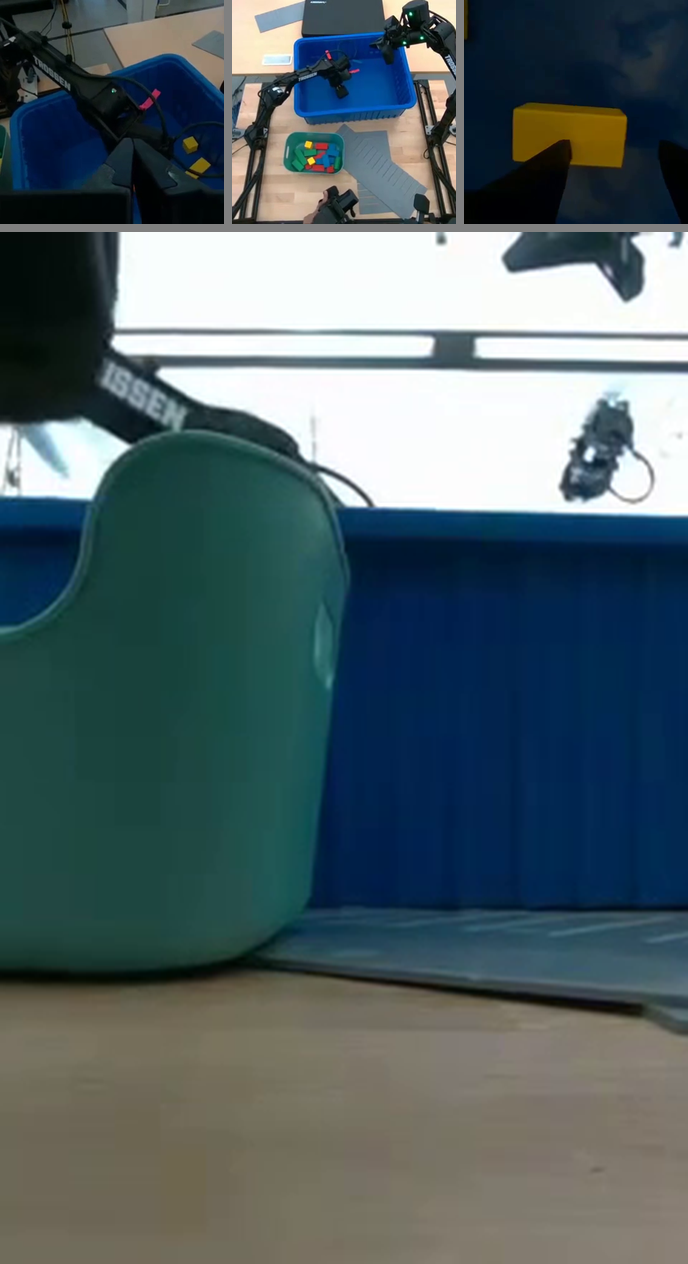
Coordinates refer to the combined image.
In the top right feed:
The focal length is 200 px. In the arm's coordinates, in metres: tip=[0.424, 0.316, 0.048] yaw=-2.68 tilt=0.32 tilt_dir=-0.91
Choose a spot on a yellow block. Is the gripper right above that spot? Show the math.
Yellow block: pixel (570, 134)
Where the gripper would land: (614, 148)
Offset right in the image ~ -0.024 m
Offset up in the image ~ 0.008 m
Image right, in the arm's axes = (cos(yaw), sin(yaw)) = (cos(-2.68), sin(-2.68)) = (-0.895, -0.445)
Image up, in the arm's axes = (-sin(yaw), cos(yaw)) = (0.445, -0.895)
Move = offset right * image right + offset up * image up = -0.024 * (-0.895, -0.445) + 0.008 * (0.445, -0.895) = (0.025, 0.004) m
Goal = tip + move = (0.424, 0.316) + (0.025, 0.004) = (0.449, 0.320) m
Distance to move = sqrt(0.025**2 + 0.004**2) = 0.025 m
Lined up (within 0.02 m)? 0.025 >= 0.02, so no
